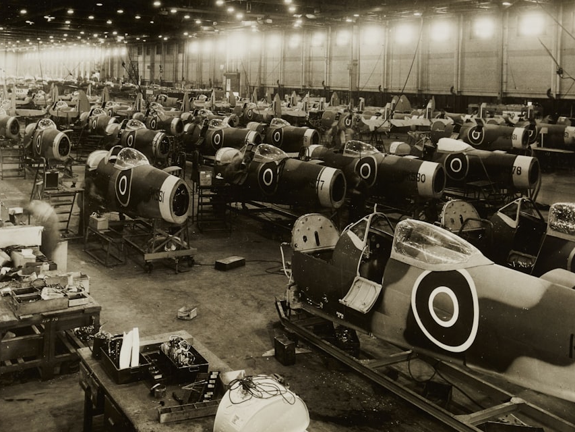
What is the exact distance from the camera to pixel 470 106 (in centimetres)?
3287

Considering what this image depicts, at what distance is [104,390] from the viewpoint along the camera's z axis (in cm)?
464

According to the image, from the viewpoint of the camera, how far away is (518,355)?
508 centimetres

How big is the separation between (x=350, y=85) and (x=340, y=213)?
26612 mm

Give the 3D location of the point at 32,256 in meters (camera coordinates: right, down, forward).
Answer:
(-3.31, 0.52, 7.67)

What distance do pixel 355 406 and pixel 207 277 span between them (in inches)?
192

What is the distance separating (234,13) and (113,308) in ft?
90.7

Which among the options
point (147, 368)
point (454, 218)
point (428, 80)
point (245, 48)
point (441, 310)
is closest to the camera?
point (147, 368)

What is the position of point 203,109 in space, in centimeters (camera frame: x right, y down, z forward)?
(-399, -503, 2802)

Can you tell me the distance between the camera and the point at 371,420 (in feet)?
19.2

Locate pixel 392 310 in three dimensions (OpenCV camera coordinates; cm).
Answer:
(109, 98, 616)

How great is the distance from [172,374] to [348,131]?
23446 millimetres

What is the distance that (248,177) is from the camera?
44.9 ft

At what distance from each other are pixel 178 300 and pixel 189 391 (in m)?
4.82

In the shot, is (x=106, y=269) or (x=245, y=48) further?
(x=245, y=48)

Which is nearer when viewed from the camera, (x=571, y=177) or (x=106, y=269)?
(x=106, y=269)

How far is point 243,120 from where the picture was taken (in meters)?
30.8

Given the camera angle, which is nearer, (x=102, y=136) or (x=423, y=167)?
(x=423, y=167)

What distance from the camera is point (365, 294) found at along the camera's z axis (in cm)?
639

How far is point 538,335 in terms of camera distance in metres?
4.96

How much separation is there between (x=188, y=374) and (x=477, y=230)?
5.93m

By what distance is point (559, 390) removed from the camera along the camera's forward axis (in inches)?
190

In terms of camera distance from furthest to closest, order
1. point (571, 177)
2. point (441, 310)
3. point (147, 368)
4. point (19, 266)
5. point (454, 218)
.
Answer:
1. point (571, 177)
2. point (454, 218)
3. point (19, 266)
4. point (441, 310)
5. point (147, 368)
